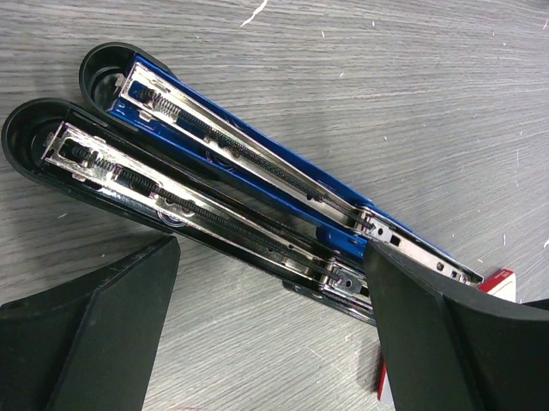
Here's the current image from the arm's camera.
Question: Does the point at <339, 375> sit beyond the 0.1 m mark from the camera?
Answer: yep

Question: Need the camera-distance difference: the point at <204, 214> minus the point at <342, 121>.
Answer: Something like -0.063 m.

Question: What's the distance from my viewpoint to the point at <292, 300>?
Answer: Somewhere near 0.195 m.

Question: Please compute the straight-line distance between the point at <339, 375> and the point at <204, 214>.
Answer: Just about 0.159 m.

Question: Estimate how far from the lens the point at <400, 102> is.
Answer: About 0.227 m from the camera.

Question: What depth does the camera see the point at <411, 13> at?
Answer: 0.223 m from the camera.

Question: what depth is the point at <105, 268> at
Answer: Approximately 0.104 m.

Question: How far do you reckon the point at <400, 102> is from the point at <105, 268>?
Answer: Somewhere around 0.205 m.

